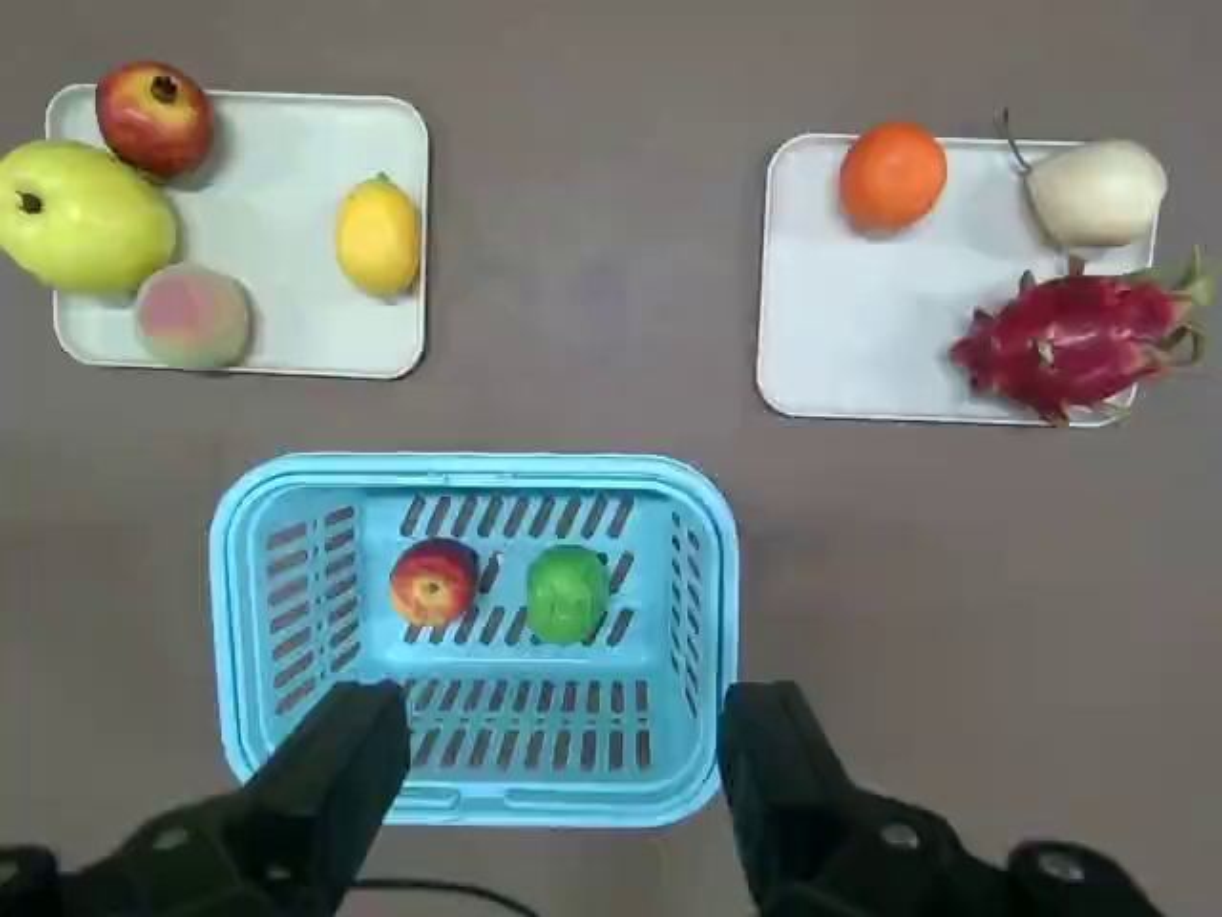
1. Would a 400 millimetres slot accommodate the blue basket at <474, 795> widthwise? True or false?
true
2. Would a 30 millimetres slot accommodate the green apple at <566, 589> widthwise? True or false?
false
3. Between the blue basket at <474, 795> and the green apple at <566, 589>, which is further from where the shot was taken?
green apple
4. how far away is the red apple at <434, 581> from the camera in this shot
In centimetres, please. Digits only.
56.6
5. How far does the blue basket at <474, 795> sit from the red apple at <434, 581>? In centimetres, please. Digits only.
16.2
